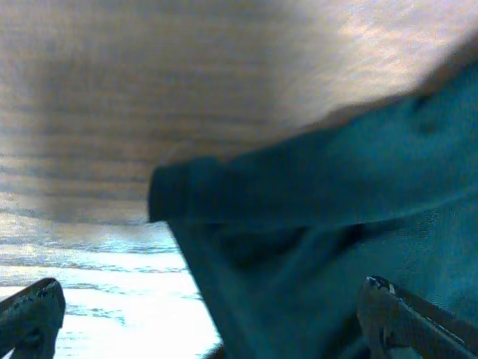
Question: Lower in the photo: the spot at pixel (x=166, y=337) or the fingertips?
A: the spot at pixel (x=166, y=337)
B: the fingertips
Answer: A

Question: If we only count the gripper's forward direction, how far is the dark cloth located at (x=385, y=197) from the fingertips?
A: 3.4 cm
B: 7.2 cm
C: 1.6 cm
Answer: B

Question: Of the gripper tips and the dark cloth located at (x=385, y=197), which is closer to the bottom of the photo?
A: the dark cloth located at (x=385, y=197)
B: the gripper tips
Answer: B

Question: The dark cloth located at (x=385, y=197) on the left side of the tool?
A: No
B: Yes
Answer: A

